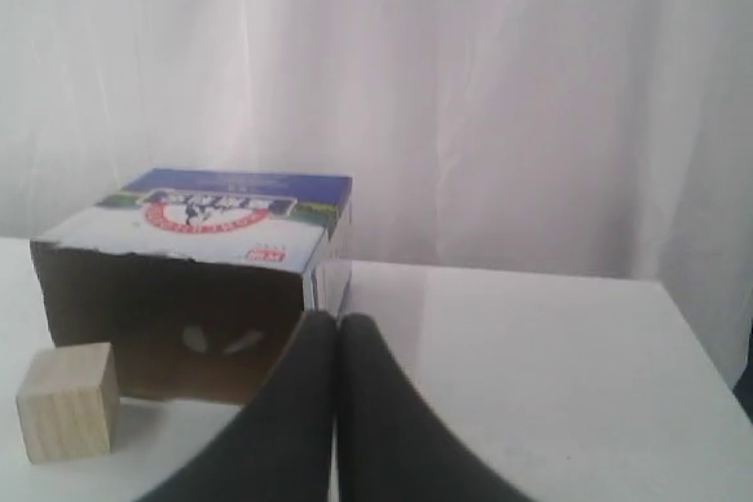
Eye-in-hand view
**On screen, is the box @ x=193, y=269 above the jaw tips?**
Yes.

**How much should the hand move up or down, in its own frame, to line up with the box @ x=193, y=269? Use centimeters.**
It's 17 centimeters down.

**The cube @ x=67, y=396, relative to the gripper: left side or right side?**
Left, as far as I can tell.

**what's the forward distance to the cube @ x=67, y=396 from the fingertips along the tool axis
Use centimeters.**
Still 30 centimeters.

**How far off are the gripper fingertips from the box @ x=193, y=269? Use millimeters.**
Close to 414 millimeters.

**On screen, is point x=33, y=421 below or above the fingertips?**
In the picture, point x=33, y=421 is below the fingertips.

